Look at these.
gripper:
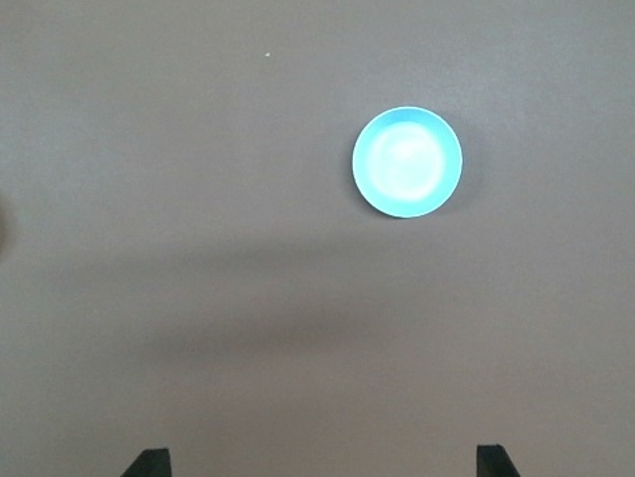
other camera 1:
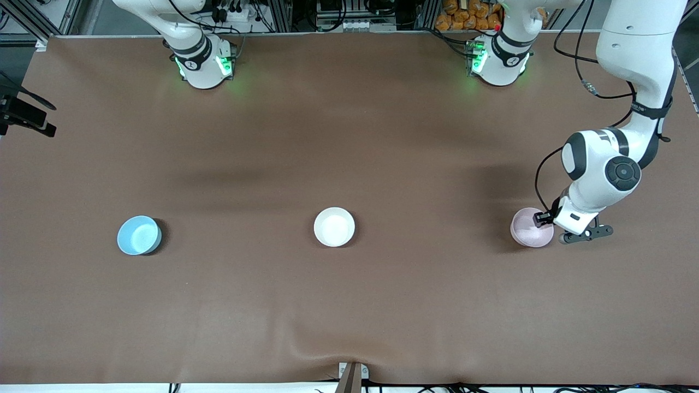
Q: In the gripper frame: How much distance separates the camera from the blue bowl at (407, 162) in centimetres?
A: ~60.4 cm
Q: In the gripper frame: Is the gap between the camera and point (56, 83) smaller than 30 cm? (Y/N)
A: N
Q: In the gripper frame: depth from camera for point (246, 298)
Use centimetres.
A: ~65.5 cm
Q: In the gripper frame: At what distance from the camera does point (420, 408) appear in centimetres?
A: ~64.9 cm
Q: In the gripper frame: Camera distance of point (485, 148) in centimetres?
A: ~59.1 cm
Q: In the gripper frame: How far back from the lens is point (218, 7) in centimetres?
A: ~60.5 cm
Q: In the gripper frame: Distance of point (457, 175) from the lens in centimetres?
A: ~57.9 cm
